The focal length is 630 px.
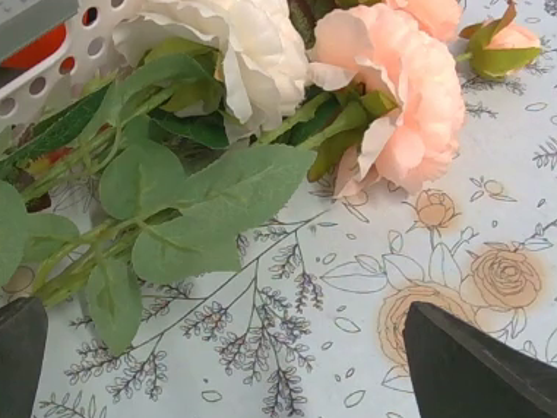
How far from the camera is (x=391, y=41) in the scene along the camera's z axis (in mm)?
243

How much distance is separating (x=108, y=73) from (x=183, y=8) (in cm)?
4.7

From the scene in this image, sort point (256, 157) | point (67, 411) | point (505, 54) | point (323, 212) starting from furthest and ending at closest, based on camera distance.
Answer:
point (505, 54) > point (323, 212) > point (256, 157) > point (67, 411)

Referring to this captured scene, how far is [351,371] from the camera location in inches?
8.87

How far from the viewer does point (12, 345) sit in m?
0.123

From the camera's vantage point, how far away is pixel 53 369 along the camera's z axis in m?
0.216

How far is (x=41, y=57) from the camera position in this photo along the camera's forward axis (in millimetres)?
227

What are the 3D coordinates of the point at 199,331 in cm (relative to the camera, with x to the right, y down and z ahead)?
(-3.0, 4.5, 22.9)

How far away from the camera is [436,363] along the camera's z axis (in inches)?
5.11

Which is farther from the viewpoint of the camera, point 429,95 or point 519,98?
point 519,98

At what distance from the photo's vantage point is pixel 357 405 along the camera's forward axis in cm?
21.8

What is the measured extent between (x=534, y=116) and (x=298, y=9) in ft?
0.400

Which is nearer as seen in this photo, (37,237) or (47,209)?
(37,237)

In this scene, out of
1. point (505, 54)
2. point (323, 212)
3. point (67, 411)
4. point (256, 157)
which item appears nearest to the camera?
point (67, 411)

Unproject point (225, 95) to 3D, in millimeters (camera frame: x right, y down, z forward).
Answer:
(-19, -40, 227)

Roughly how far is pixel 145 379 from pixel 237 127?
101mm

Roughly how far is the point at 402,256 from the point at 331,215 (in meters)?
0.033

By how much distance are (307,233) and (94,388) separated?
10.2 cm

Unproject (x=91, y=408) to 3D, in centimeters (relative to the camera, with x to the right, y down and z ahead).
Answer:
(-6.5, 6.9, 20.9)

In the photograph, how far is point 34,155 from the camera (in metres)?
0.222

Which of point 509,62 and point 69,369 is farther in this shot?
point 509,62

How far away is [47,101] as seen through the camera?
23.9 centimetres

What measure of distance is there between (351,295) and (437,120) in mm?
74
